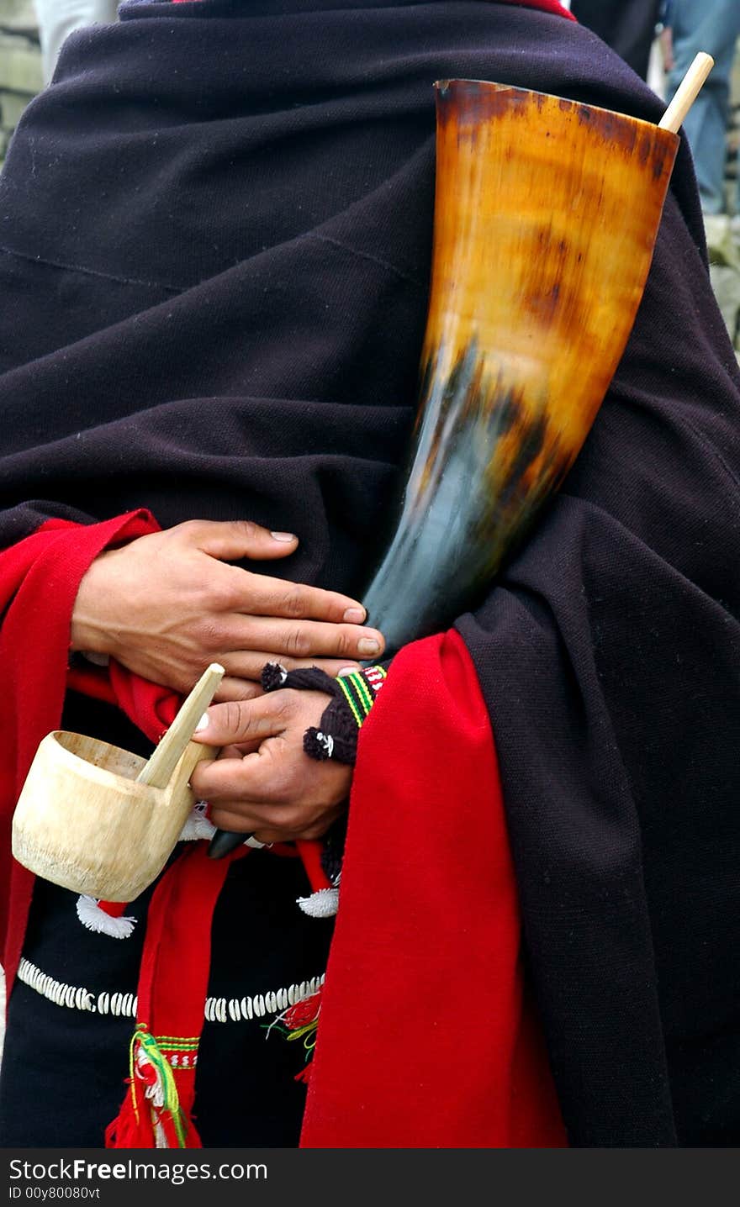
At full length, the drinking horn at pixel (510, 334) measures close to 51.4 centimetres.
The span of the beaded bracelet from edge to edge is 6.8 centimetres.
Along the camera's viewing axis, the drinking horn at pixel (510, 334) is 114.6 centimetres out.
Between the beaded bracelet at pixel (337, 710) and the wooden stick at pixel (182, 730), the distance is 9.9 centimetres.
